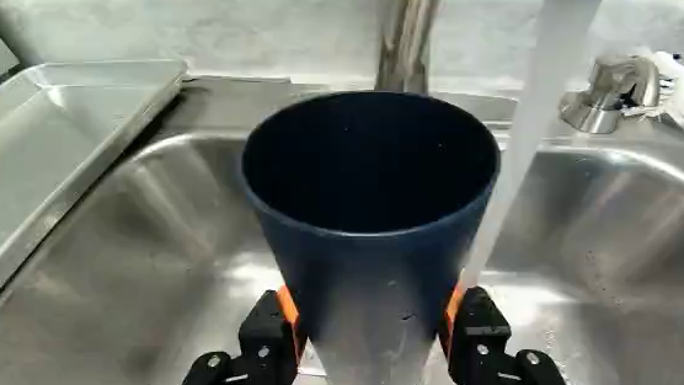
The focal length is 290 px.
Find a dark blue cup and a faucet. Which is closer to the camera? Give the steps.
Dark blue cup: pixel (368, 186), depth: about 14.8 cm
Faucet: pixel (596, 110), depth: about 28.6 cm
Compare the depths: 14.8 < 28.6
Answer: dark blue cup
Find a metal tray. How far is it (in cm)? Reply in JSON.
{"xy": [46, 132], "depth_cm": 30.6}
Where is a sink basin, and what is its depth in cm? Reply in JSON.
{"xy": [620, 267], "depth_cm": 31.9}
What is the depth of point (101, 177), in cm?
25.6
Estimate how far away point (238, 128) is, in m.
0.307
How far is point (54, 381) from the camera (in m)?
0.224
